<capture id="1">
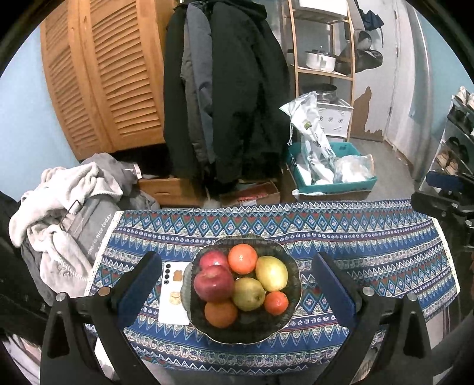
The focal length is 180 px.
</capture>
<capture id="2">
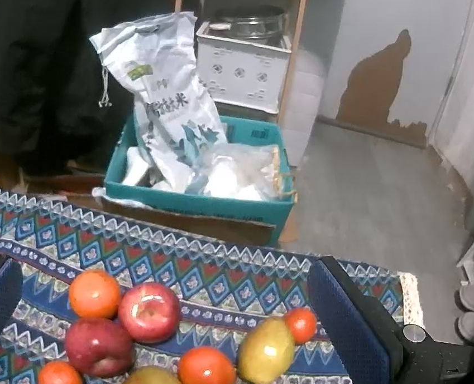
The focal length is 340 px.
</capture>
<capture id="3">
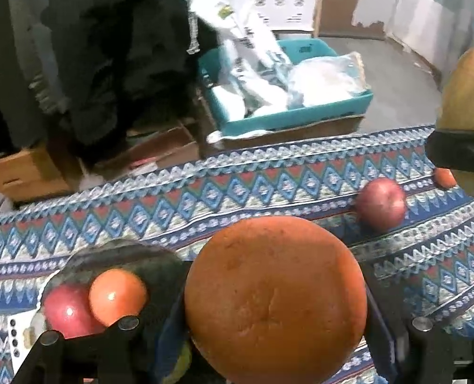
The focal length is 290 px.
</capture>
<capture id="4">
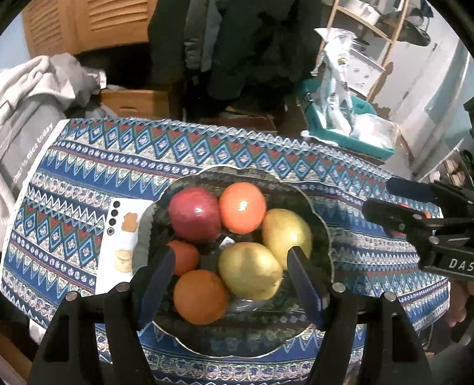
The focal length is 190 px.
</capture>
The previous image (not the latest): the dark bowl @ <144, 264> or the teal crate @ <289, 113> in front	the dark bowl
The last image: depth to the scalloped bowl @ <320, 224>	234mm
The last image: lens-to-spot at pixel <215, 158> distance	314mm
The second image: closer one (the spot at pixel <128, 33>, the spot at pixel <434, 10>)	the spot at pixel <128, 33>
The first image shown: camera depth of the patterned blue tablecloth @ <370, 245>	382mm
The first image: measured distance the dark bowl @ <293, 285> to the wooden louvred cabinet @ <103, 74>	964mm
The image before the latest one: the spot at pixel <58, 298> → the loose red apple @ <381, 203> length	390mm
